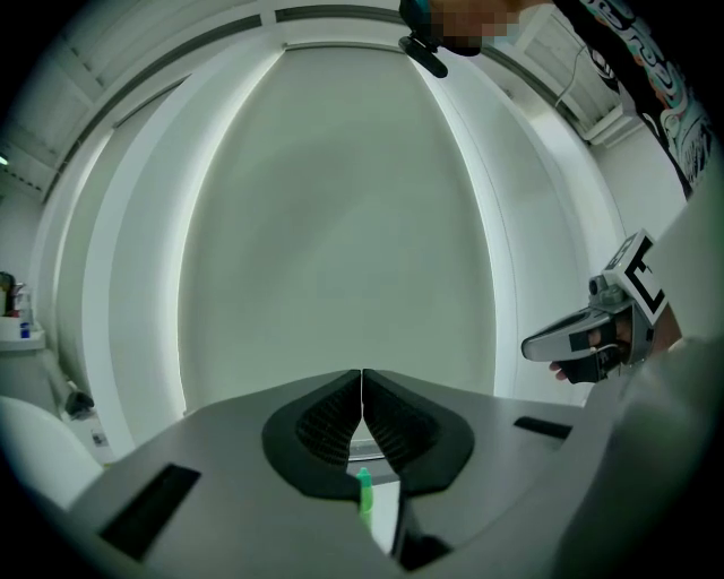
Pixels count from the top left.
| depth reading for the point at (362, 175) | 35.2 cm |
| closer to viewer the point at (334, 156) vs the point at (226, 361) | The point at (226, 361) |
| camera depth of the point at (481, 378) | 34.5 cm |
| camera-to-point at (412, 193) distance | 36.0 cm |
| depth reading for the point at (430, 234) | 35.6 cm |
| the point at (506, 277) distance from viewpoint | 35.1 cm |
| distance from the point at (226, 361) to the point at (506, 277) | 67.7 cm |
